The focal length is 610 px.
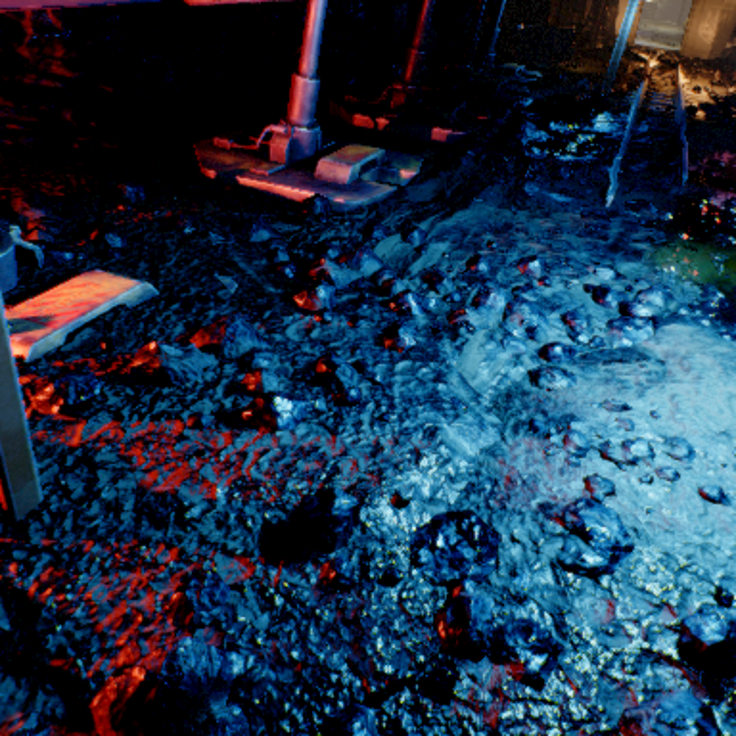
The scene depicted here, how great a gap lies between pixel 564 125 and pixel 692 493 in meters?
8.20

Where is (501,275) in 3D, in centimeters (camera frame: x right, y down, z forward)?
(105, -73, 463)

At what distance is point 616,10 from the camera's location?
2080 centimetres

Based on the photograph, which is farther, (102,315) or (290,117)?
(290,117)

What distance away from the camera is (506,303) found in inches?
162

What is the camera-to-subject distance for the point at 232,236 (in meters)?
4.62

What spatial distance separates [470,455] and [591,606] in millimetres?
883

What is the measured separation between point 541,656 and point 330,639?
704 millimetres

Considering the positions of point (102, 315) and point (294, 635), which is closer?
point (294, 635)

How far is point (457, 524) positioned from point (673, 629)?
87 centimetres

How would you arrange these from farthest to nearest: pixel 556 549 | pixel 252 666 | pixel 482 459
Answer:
1. pixel 482 459
2. pixel 556 549
3. pixel 252 666

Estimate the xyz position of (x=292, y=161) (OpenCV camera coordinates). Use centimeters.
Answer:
(-72, -205, 605)

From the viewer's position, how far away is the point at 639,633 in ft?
7.15

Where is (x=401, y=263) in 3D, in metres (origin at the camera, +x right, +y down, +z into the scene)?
(0.28, -0.82, 4.69)

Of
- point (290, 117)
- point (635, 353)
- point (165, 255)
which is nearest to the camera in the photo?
point (635, 353)

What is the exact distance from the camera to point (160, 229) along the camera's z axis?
4.53 meters

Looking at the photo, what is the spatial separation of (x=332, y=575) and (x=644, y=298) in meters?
3.33

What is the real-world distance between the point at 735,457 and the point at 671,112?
10.6m

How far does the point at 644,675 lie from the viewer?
206 cm

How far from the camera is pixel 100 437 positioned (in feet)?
9.08

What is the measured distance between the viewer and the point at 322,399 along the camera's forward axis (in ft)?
10.0

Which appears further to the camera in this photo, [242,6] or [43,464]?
[242,6]

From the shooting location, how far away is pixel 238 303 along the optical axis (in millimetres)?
3766
